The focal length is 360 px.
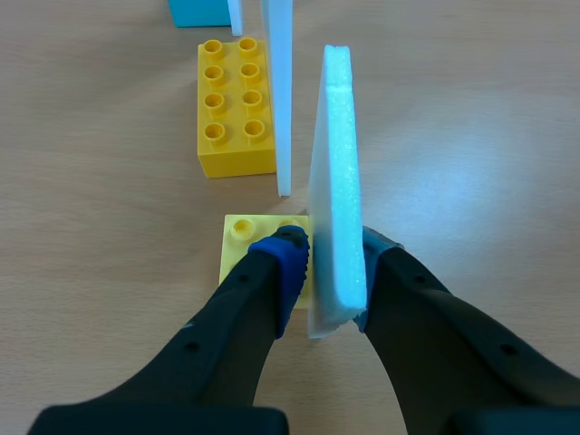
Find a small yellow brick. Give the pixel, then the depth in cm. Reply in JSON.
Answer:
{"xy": [240, 238], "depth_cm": 13.5}

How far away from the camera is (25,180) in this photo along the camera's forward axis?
15.4 centimetres

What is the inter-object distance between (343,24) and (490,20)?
3.40 inches

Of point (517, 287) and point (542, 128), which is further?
point (542, 128)

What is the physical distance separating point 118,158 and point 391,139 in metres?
0.126

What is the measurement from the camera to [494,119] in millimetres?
176

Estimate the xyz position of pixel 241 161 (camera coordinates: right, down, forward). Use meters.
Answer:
(-0.022, -0.026, 0.149)

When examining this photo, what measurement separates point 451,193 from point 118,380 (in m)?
0.154

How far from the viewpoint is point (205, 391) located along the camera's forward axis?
6.8cm

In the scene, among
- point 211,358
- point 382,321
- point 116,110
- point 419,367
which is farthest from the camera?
point 116,110

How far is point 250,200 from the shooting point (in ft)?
0.506

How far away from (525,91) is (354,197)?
0.148 meters

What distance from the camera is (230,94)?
0.505ft

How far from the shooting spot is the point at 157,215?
150 millimetres

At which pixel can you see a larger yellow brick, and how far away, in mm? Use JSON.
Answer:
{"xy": [234, 108], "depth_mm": 151}

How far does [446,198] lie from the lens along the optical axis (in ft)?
0.518

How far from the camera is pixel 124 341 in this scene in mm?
131

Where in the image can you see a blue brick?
(199, 10)

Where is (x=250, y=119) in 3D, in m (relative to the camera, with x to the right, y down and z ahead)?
(-0.018, -0.044, 0.149)

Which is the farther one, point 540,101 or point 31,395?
point 540,101
